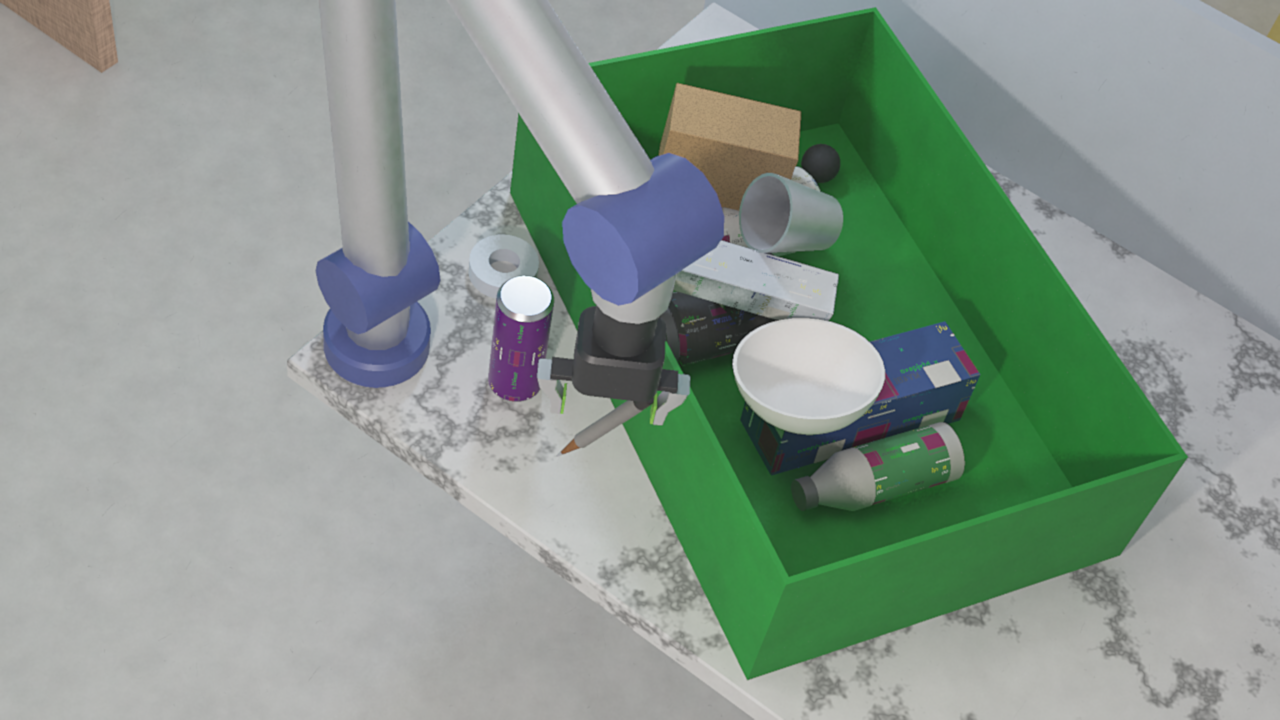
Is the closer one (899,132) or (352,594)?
(899,132)

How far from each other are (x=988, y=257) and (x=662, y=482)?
16.31 inches

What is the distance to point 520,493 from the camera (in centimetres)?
159.8

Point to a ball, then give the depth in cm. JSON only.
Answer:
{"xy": [821, 162], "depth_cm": 185.5}

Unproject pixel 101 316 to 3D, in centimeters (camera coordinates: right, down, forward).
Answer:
(-77.4, -6.2, 247.3)

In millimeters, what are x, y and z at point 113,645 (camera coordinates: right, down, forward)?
(-664, 360, 2170)

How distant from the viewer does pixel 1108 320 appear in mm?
1826

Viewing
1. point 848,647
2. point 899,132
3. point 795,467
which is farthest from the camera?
point 899,132

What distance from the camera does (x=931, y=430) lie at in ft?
5.362

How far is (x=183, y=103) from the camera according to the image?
274.3 centimetres

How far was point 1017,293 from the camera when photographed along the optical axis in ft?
5.548

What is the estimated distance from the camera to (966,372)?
165.5 centimetres

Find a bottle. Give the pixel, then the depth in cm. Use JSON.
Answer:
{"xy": [883, 470], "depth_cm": 159.9}

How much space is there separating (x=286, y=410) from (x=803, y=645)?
44.60 inches

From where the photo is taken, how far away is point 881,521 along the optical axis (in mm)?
1629

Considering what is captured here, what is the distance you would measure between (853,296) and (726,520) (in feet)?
1.360

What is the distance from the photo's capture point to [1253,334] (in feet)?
6.043

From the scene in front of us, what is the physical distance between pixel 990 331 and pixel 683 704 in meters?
0.734

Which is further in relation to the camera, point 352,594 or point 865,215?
point 352,594
